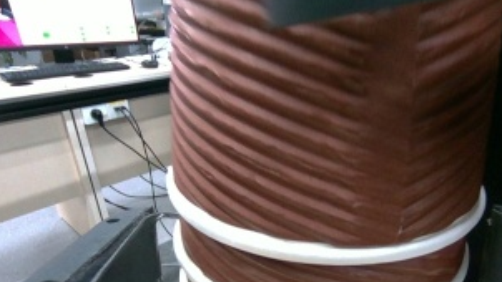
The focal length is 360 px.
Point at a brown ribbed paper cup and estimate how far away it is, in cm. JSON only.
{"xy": [333, 110], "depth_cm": 5.6}
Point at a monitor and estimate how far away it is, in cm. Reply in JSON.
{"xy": [9, 22], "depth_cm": 128.5}
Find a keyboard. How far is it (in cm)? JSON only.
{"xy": [83, 68], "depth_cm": 141.3}
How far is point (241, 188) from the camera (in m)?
0.061
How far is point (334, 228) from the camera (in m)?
0.061
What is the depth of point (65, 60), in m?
1.510
